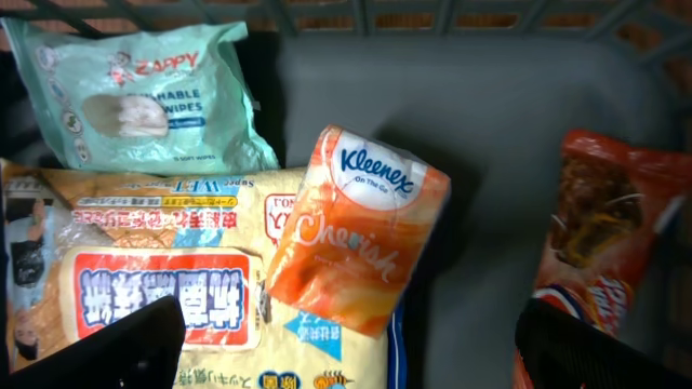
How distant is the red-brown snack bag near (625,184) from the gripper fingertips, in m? 0.140 m
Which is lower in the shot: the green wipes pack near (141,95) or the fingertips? the fingertips
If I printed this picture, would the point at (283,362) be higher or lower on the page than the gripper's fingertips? lower
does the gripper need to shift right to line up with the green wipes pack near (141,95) no
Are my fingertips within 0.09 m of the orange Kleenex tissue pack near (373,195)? yes
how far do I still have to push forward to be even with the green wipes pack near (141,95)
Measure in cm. 9.4 cm
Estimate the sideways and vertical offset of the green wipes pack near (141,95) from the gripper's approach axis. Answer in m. left: 0.096 m, up: 0.043 m
